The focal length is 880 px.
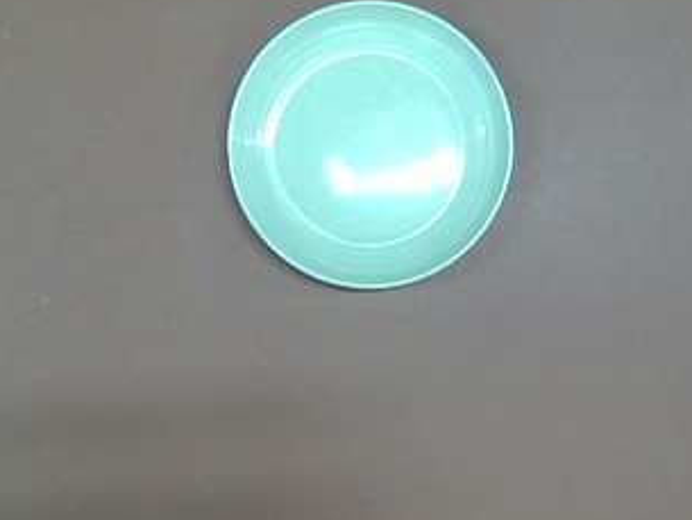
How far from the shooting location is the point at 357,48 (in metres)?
0.633

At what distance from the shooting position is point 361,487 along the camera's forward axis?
0.638 m

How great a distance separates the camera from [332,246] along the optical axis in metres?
0.630

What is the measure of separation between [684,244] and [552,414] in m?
0.156

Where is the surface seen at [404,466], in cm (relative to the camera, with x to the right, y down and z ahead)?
(4.3, 15.3, 63.7)

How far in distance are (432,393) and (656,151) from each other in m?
0.239

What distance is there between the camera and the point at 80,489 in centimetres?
64.2

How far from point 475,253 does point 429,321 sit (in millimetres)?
59

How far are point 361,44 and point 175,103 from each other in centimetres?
14.0

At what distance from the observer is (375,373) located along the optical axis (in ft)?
2.096

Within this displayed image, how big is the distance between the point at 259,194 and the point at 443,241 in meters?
0.134

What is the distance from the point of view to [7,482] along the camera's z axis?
2.111ft

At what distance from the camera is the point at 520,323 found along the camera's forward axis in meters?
0.637

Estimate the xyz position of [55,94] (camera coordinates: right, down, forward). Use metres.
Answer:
(-0.209, -0.118, 0.647)

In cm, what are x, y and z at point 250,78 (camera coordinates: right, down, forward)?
(-6.6, -12.4, 62.1)

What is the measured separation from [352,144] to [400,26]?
87 mm

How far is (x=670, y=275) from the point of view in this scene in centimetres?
63.5

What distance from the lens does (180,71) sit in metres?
0.645
